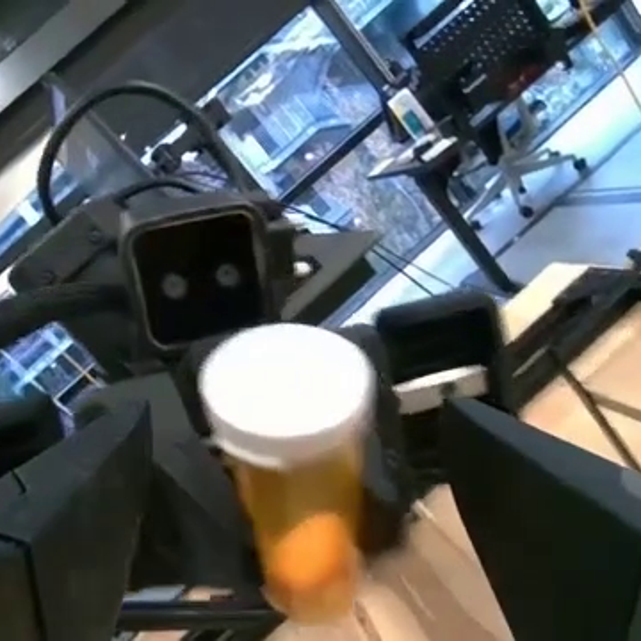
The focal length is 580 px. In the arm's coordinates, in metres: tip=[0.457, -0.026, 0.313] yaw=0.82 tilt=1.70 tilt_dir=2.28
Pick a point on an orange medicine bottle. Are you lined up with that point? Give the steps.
Orange medicine bottle: pixel (287, 376)
Where the gripper would land if lowered vertically: (305, 419)
Gap right in the picture ≈ 0.004 m
Gap up in the picture ≈ -0.010 m, after correcting for the viewing angle (in raw pixels, the point is above the landing spot)
Picture right, in the arm's axes = (cos(yaw), sin(yaw)) = (cos(0.82), sin(0.82)) = (0.682, 0.731)
Picture up, in the arm's axes = (-sin(yaw), cos(yaw)) = (-0.731, 0.682)
Move = gap right · picture right + gap up · picture up = 0.004 · (0.682, 0.731) + (-0.010) · (-0.731, 0.682) = (0.010, -0.004) m
Goal = tip + move = (0.457, -0.026) + (0.010, -0.004) = (0.467, -0.030) m
Distance to move = √(0.010² + (-0.004)²) = 0.011 m
Lined up (within 0.02 m)? 0.011 < 0.02, so yes
